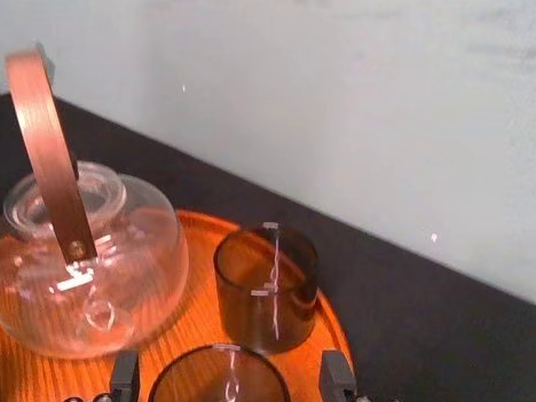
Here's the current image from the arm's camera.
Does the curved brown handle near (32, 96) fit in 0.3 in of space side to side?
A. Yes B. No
B.
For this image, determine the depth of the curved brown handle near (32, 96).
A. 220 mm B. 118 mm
A.
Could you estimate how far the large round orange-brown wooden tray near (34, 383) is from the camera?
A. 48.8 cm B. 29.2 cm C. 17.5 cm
B.
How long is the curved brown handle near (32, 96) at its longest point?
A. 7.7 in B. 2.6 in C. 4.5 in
C.
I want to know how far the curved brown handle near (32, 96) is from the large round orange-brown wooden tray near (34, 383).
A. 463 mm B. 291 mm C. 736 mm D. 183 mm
D.
